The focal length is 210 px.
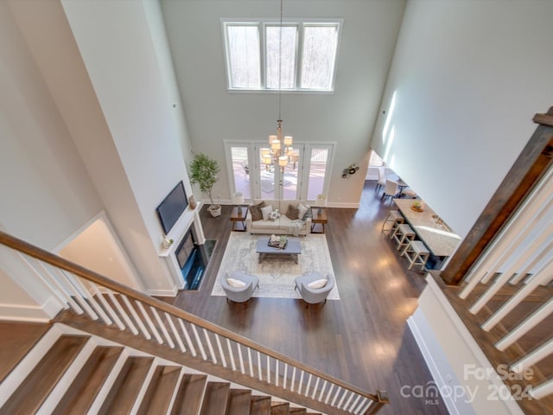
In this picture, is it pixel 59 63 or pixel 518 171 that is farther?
pixel 59 63

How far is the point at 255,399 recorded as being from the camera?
2.49m

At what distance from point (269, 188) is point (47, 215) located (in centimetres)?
571

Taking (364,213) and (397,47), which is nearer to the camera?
(397,47)

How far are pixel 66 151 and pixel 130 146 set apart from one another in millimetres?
691

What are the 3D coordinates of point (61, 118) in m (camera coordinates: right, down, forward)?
(-2.62, -1.09, 2.62)

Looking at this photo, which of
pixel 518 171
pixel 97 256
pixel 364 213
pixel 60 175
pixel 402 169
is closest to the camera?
pixel 518 171

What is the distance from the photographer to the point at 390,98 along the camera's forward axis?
5.35 metres

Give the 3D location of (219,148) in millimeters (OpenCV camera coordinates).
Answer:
(-1779, -1832, 6637)

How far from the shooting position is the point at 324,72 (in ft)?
18.4

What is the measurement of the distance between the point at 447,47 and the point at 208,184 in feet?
19.1

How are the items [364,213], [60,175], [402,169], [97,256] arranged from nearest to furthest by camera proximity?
1. [60,175]
2. [97,256]
3. [402,169]
4. [364,213]

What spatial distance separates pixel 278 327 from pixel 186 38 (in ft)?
22.4

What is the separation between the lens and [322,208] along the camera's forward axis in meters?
6.76

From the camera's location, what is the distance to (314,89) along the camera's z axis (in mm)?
5738

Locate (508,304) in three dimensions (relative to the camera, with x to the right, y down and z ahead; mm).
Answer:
(1203, 504, 1111)

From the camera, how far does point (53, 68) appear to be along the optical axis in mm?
2389

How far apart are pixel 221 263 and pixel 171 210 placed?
180 centimetres

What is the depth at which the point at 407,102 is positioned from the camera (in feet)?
15.3

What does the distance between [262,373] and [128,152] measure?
132 inches

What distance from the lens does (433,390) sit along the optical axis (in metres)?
3.23

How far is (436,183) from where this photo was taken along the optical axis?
3.66 meters

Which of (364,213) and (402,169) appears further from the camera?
(364,213)
